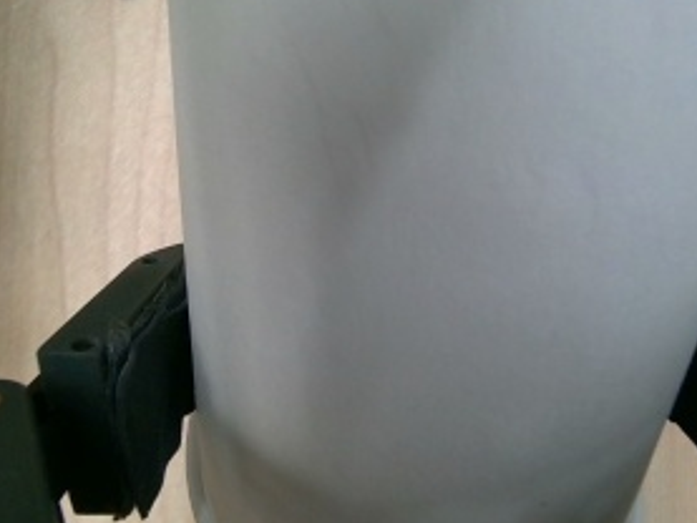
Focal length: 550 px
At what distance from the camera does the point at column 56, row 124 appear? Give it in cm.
Seen from the camera, the point at column 56, row 124 lies at a depth of 15 cm.

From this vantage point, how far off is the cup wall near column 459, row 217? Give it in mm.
The distance between the lens and the cup wall near column 459, row 217 is 40 mm.

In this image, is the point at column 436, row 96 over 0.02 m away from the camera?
yes

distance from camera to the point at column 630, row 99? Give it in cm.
Looking through the camera, the point at column 630, row 99 is about 4 cm away.

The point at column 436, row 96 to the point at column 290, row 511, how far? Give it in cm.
A straight line from the point at column 436, row 96 to the point at column 290, row 511 would be 4 cm long.

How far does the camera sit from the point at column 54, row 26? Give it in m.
The point at column 54, row 26 is at a depth of 0.15 m.

